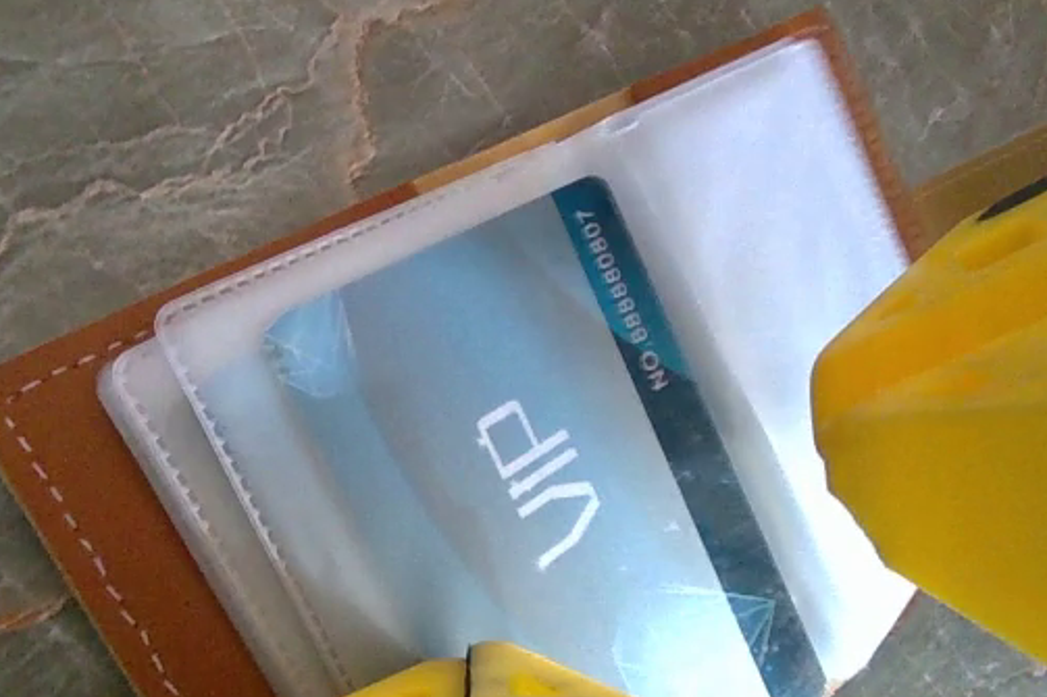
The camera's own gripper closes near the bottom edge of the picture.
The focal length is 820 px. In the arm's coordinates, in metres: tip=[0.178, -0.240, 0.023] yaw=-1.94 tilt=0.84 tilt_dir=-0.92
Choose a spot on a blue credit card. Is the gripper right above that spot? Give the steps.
Blue credit card: pixel (502, 408)
Where the gripper would land: (427, 680)
Gap right in the picture ≈ 0.004 m
Gap up in the picture ≈ 0.032 m
Picture right, in the arm's axes = (cos(yaw), sin(yaw)) = (cos(-1.94), sin(-1.94)) = (-0.361, -0.933)
Picture up, in the arm's axes = (-sin(yaw), cos(yaw)) = (0.933, -0.361)
Move = gap right * picture right + gap up * picture up = 0.004 * (-0.361, -0.933) + 0.032 * (0.933, -0.361) = (0.028, -0.015) m
Goal = tip + move = (0.178, -0.240) + (0.028, -0.015) = (0.206, -0.255) m
Distance to move = sqrt(0.028^2 + (-0.015)^2) = 0.032 m
Lined up (within 0.02 m)? 0.032 >= 0.02, so no
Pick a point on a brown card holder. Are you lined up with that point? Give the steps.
Brown card holder: pixel (61, 458)
Where the gripper would land: (427, 680)
Gap right in the picture ≈ -0.045 m
Gap up in the picture ≈ 0.024 m
Picture right, in the arm's axes = (cos(yaw), sin(yaw)) = (cos(-1.94), sin(-1.94)) = (-0.361, -0.933)
Picture up, in the arm's axes = (-sin(yaw), cos(yaw)) = (0.933, -0.361)
Move = gap right * picture right + gap up * picture up = -0.045 * (-0.361, -0.933) + 0.024 * (0.933, -0.361) = (0.039, 0.033) m
Goal = tip + move = (0.178, -0.240) + (0.039, 0.033) = (0.217, -0.207) m
Distance to move = sqrt(0.039^2 + 0.033^2) = 0.051 m
Lined up (within 0.02 m)? 0.051 >= 0.02, so no
